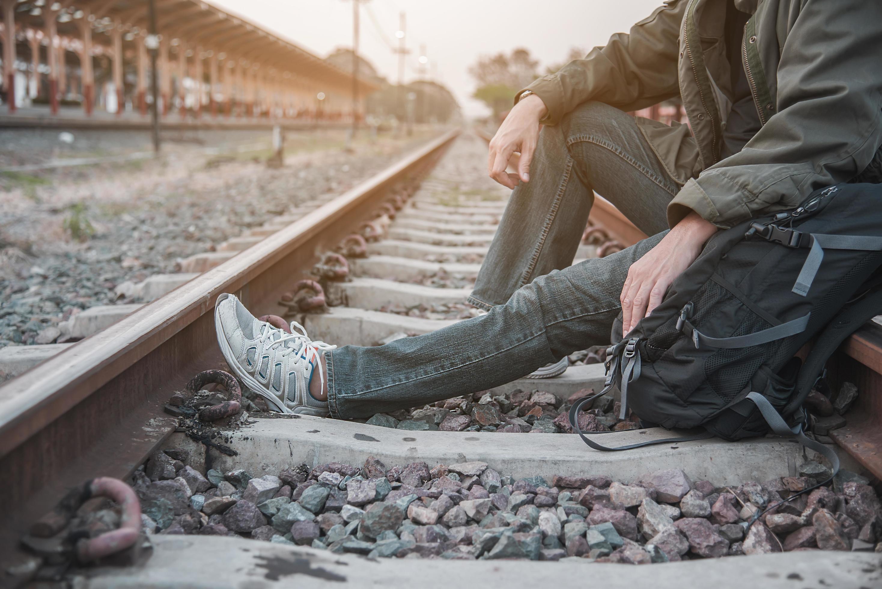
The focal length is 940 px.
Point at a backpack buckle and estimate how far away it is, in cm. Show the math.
Position in the image: (777, 234)
Opposite edges: (751, 227), (802, 241)
Size in the image = √((802 − 751)² + (241 − 227)²) = 53 px
Physical size ≈ 8.2 cm
Distance from the camera = focal length × physical size / size in the image = 940 × 8.2 / 53 = 145.4 cm
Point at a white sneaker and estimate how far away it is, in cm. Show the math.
Position in the image: (270, 358)
Opposite edges: (214, 305), (327, 412)
Size in the image = √((327 − 214)² + (412 − 305)²) = 156 px
Physical size ≈ 28.5 cm
Distance from the camera = focal length × physical size / size in the image = 940 × 28.5 / 156 = 171.7 cm
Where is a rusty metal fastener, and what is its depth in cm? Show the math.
Position in the image: (125, 520)
Opposite edges: (102, 557), (121, 480)
Size in the image = √((121 − 102)² + (557 − 480)²) = 79 px
Physical size ≈ 10.3 cm
Distance from the camera = focal length × physical size / size in the image = 940 × 10.3 / 79 = 122.6 cm
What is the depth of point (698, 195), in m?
1.511
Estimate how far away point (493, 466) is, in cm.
157.3
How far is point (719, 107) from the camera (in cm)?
178.5
